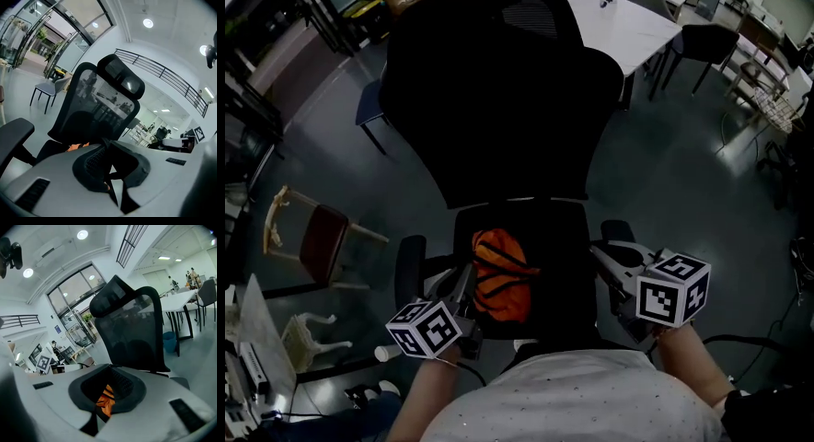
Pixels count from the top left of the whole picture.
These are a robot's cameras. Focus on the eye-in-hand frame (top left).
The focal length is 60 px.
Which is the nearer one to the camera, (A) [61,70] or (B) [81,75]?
(B) [81,75]

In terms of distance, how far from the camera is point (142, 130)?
2475 mm

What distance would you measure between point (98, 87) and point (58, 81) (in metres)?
0.796

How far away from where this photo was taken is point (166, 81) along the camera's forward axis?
2.204 metres

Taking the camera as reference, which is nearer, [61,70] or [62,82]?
[62,82]

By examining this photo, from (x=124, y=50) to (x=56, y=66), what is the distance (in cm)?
378.7

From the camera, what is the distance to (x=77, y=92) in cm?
32.7

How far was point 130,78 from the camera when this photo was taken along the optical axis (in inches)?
16.02

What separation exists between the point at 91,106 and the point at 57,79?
10.384ft

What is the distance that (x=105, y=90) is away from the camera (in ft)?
1.266

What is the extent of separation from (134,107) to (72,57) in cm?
356.3

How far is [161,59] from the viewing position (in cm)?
223.9

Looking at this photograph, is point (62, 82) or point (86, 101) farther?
point (62, 82)

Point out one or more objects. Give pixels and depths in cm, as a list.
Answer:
- upper-level railing [161, 74]: 227.3 cm

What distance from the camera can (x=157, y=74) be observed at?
2.385 m

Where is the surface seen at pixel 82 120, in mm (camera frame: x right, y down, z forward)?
(-152, 71, 362)

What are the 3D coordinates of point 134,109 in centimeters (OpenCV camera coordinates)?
(20.9, 1.2, 49.2)

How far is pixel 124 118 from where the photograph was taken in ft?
1.549
